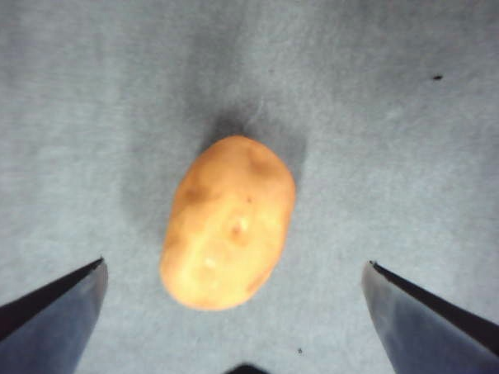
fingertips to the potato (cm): 4.5
